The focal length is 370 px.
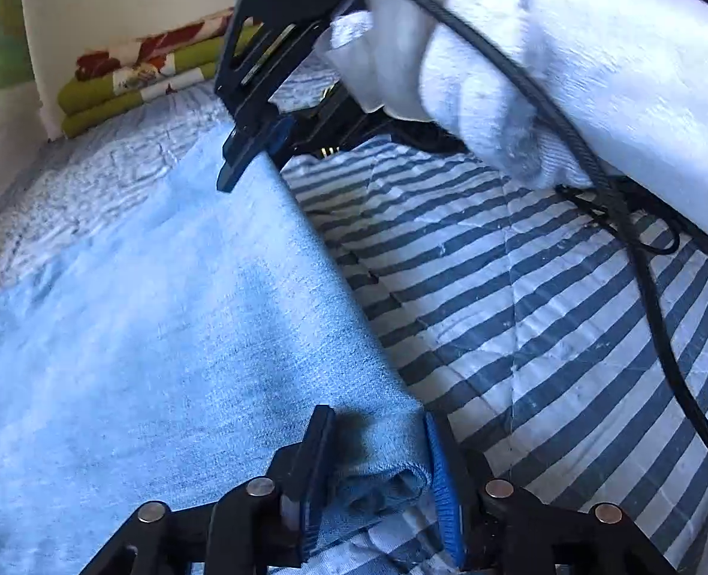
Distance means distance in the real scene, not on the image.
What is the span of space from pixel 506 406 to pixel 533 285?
0.232 feet

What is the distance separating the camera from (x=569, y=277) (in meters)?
0.167

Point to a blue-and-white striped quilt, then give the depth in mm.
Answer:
[557,319], 149 mm

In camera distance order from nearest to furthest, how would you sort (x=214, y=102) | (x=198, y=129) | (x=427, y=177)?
(x=427, y=177) < (x=198, y=129) < (x=214, y=102)

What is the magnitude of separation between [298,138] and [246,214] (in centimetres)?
5.3

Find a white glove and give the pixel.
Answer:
(587, 49)

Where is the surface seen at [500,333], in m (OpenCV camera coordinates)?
(0.062, 0.019, 0.148)

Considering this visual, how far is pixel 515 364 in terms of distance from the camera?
0.135 metres

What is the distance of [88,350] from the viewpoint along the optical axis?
15.5 cm

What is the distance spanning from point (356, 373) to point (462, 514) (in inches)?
2.31

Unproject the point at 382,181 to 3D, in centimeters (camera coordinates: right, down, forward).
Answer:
(1.9, -7.4, 25.1)

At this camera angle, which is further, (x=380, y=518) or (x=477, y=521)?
(x=380, y=518)

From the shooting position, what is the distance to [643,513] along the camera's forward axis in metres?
0.080

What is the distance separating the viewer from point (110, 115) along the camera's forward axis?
1004 mm

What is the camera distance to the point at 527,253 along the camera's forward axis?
0.601 ft

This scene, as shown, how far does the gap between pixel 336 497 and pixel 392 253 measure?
13.0cm

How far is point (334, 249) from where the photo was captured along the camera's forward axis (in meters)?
0.200

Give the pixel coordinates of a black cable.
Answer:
(647, 270)

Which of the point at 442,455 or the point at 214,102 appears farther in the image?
the point at 214,102

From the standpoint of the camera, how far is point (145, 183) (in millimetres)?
319
